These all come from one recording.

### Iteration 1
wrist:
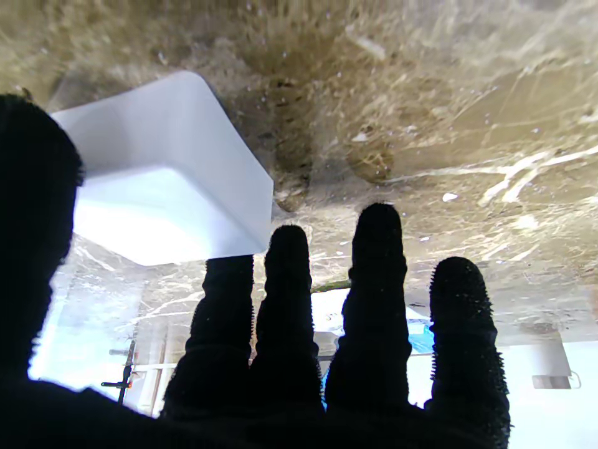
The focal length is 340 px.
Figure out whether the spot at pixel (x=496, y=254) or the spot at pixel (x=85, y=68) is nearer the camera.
the spot at pixel (x=85, y=68)
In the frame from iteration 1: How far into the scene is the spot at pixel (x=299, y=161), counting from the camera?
~12.3 centimetres

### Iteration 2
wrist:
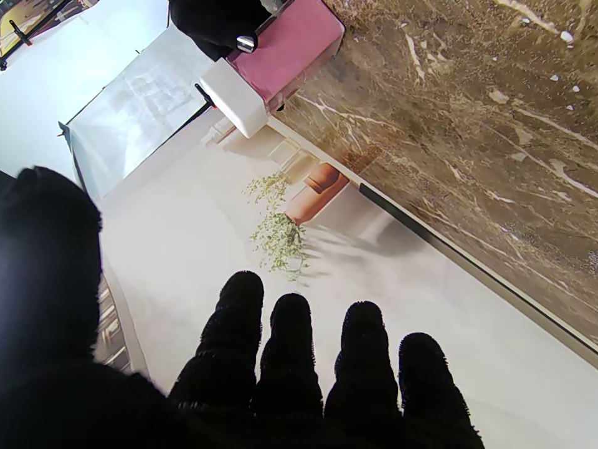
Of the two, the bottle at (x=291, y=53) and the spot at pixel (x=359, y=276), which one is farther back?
the spot at pixel (x=359, y=276)
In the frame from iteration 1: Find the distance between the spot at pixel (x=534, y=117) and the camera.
~10.7 centimetres
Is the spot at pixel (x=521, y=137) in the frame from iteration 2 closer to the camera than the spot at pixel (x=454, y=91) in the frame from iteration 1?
no
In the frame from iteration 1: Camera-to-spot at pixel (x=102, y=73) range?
~8.6 centimetres
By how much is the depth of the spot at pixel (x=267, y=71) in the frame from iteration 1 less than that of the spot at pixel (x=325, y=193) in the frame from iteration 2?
71.4 centimetres
